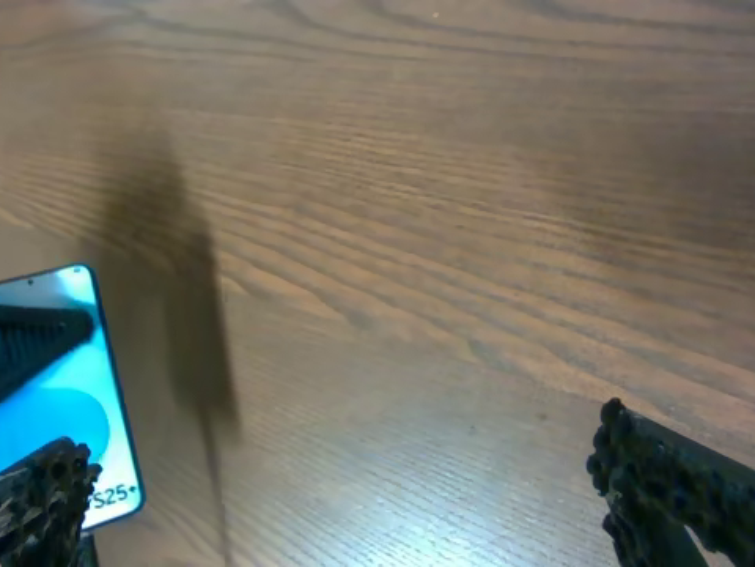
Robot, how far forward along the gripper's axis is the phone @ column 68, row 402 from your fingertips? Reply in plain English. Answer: It's 16.7 centimeters.
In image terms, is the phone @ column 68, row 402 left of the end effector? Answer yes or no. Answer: Yes.
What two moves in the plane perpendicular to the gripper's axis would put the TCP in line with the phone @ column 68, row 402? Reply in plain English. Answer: Shift 14.8 centimeters to the left and 11.6 centimeters down.
